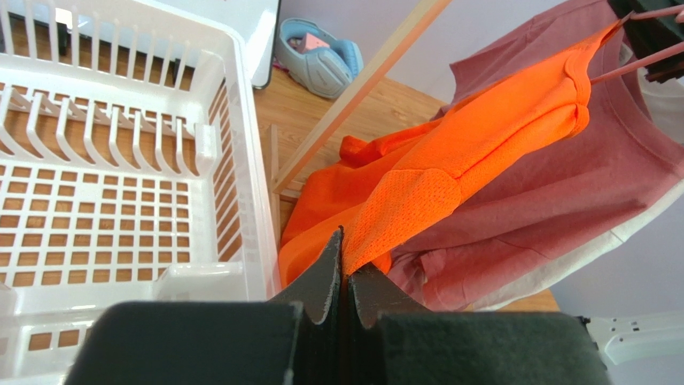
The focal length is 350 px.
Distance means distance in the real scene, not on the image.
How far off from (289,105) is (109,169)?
1.186 ft

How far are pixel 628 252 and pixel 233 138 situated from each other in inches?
35.59

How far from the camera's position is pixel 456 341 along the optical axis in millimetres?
32

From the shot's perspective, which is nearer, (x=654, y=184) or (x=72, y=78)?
(x=654, y=184)

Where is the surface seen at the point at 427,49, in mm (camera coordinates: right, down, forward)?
(225, -408, 965)

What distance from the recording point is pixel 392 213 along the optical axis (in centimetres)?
11.7

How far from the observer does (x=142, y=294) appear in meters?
0.38

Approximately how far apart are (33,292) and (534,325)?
43.8 cm

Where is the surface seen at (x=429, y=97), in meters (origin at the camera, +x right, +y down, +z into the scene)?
(0.268, -0.318, 1.116)

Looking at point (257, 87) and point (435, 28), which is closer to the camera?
point (257, 87)

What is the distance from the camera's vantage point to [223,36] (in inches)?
18.47

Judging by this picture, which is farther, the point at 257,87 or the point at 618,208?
the point at 257,87

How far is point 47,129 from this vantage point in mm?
412

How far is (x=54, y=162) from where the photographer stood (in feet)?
1.28

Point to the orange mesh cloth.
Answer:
[482, 153]

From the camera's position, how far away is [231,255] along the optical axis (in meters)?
0.39

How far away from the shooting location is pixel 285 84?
2.379 ft

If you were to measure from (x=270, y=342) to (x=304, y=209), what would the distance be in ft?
1.50
